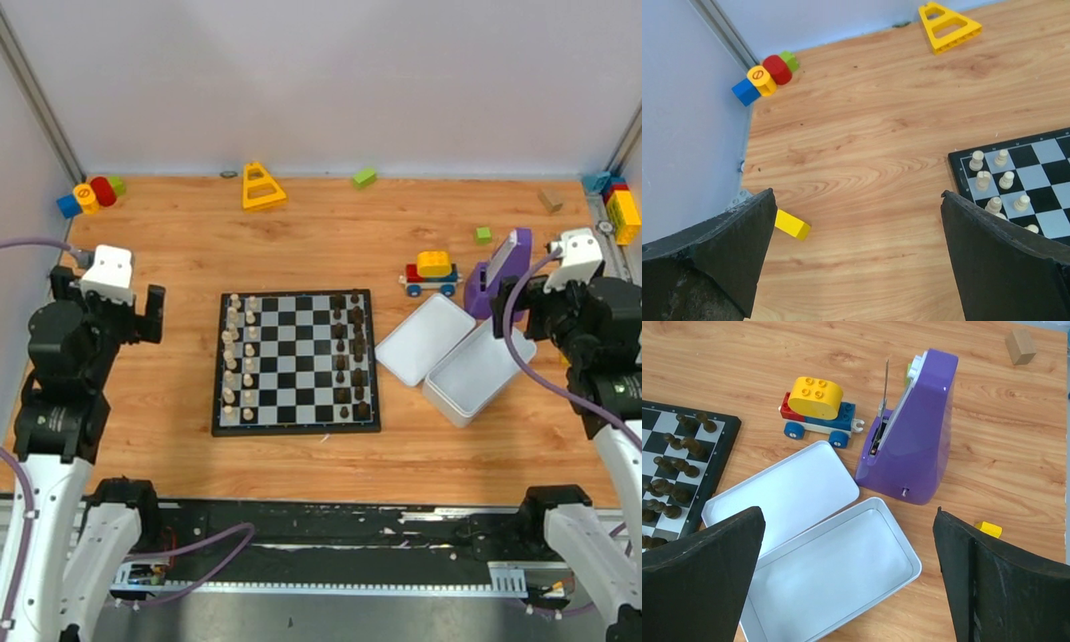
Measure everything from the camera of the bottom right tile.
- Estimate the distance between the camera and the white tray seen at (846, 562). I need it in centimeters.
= 35.3
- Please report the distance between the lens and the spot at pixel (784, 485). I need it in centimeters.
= 38.6
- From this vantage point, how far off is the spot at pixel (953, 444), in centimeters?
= 41.0
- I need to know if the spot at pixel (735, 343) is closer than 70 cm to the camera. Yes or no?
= yes
